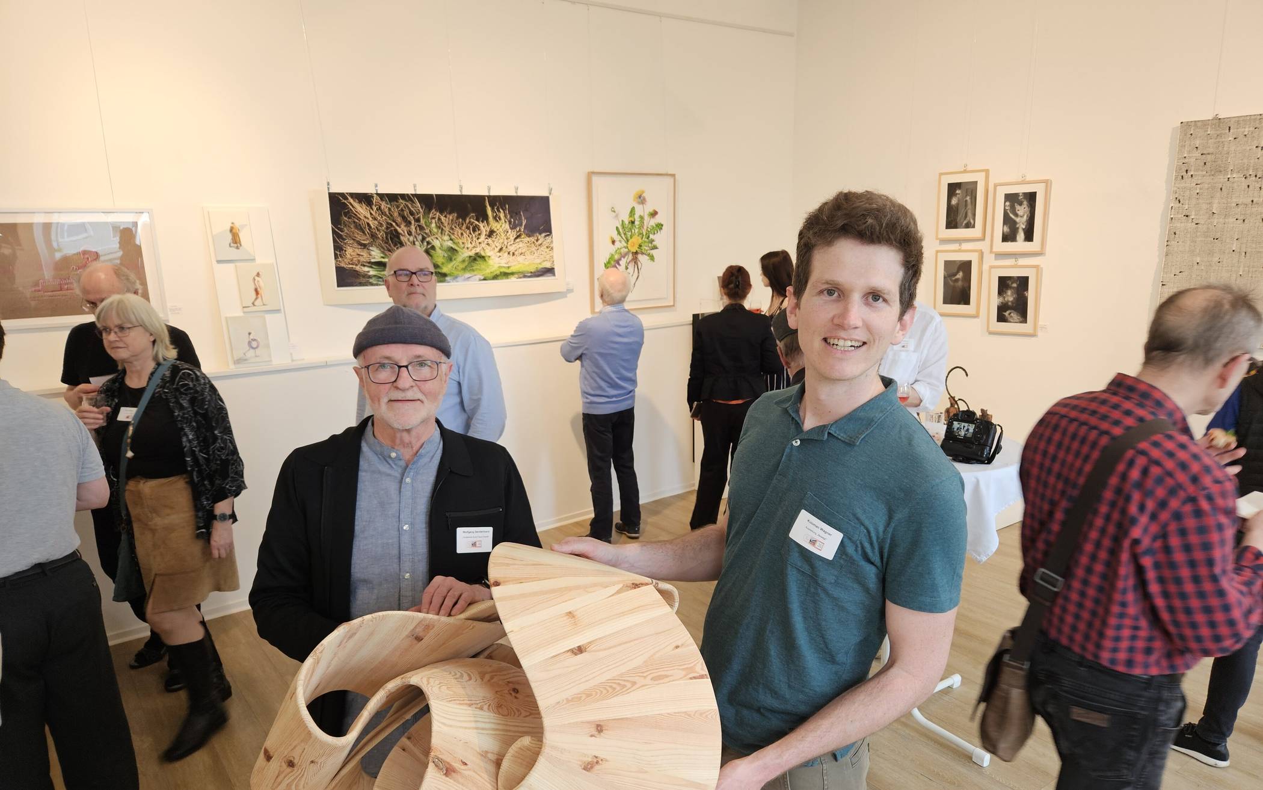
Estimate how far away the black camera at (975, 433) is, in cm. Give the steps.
Edges: (942, 440), (1001, 440)
Physical size ≈ 22.9 cm
Apparent size = 1001 - 942 = 59 px
Focal length ≈ 670 px
Depth = focal length × physical size / apparent size = 670 × 22.9 / 59 = 260.1 cm
